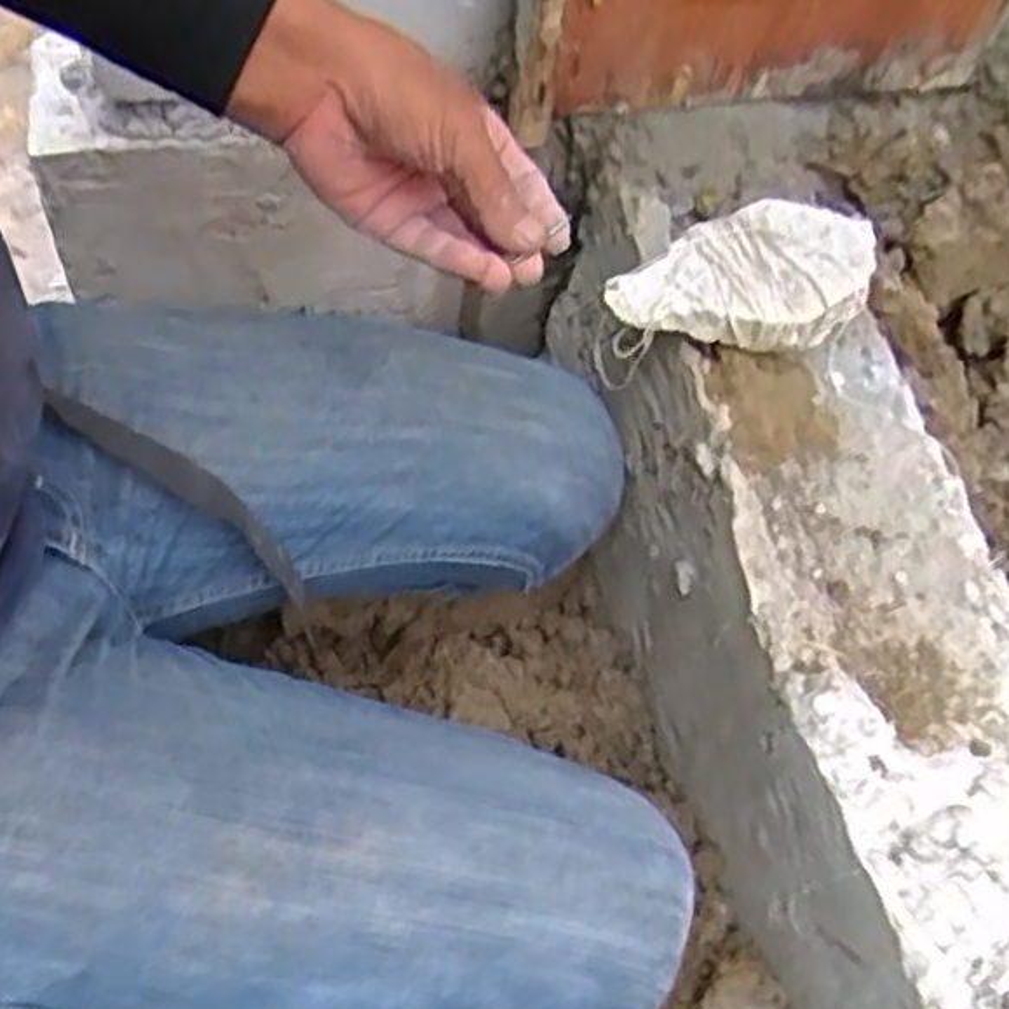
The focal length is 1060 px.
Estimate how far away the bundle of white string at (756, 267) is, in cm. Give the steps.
Endpoints: (613, 277), (850, 319)
Physical size ≈ 13.4 cm
Size in the image = √((850 - 613)² + (319 - 277)²) = 241 px
Depth = focal length × physical size / size in the image = 1060 × 13.4 / 241 = 58.9 cm
